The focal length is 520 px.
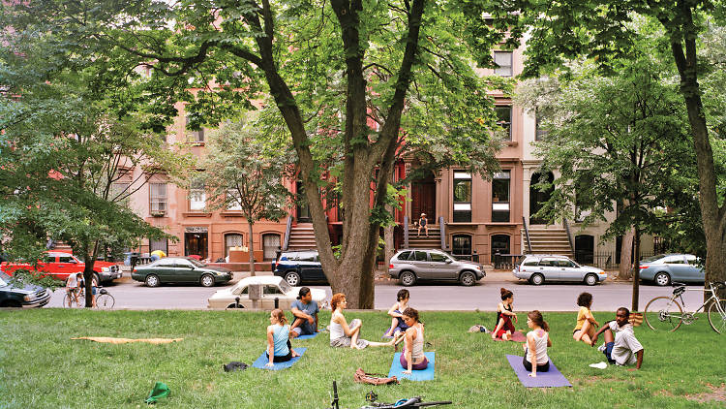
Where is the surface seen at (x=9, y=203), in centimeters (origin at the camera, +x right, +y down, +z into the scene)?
(-766, -3, 1117)

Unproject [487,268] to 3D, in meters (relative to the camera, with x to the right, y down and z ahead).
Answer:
(7.15, 3.70, 29.67)

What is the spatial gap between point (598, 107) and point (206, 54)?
36.5 ft

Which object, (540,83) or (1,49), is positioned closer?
(1,49)

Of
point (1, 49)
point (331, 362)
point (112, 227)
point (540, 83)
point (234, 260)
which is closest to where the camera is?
point (331, 362)

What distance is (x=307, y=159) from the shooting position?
43.0ft

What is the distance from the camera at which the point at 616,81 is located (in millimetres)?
14836

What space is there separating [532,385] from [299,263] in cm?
1795

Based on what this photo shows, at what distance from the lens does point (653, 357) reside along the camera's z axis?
8664 mm

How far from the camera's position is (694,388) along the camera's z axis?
6.99 metres

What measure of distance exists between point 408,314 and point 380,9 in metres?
7.80

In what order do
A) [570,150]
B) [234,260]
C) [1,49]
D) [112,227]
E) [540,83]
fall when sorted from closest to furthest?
[1,49]
[112,227]
[570,150]
[540,83]
[234,260]

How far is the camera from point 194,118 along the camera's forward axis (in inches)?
559

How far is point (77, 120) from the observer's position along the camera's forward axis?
11648 mm

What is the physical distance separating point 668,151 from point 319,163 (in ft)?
33.5

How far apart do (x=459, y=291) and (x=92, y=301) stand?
46.9 feet

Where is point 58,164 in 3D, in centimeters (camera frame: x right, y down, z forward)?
(-759, -100, 1288)

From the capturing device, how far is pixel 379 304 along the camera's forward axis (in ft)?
60.8

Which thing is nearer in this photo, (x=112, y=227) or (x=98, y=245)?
(x=112, y=227)

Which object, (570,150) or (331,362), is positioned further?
(570,150)

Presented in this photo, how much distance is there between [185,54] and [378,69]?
6892 millimetres

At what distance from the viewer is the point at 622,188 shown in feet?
50.7

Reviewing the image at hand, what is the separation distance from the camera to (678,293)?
36.6 feet
